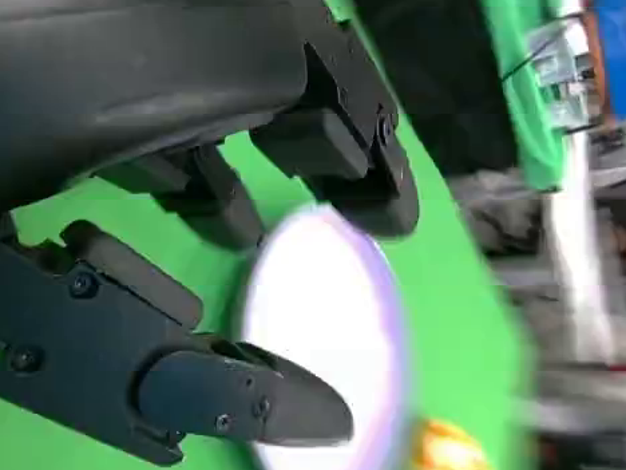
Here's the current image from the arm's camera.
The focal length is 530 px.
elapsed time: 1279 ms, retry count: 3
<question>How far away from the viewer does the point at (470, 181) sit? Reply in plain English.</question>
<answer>I'd estimate 1.026 m.</answer>
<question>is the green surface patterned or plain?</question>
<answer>It looks plain, with no visible pattern.</answer>
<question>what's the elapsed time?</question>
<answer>The elapsed time is 1279 ms.</answer>
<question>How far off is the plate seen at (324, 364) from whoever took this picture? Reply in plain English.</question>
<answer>0.367 m or so.</answer>
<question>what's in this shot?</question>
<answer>A black robotic gripper is over a green surface with a white, purple-edged plate-like object by its fingers, plus a blurry orange-yellow item at the bottom and a cluttered background at right.</answer>
